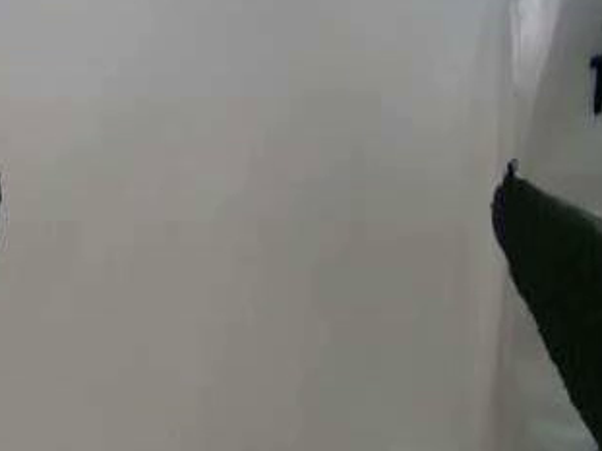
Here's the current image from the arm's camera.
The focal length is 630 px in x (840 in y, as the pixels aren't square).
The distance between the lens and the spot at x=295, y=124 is 48 centimetres.
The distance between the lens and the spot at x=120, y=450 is 54 centimetres.
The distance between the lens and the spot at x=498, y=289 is 48 centimetres.
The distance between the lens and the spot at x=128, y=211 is 50 centimetres.
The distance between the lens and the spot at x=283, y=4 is 46 centimetres.
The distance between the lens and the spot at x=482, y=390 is 52 centimetres.
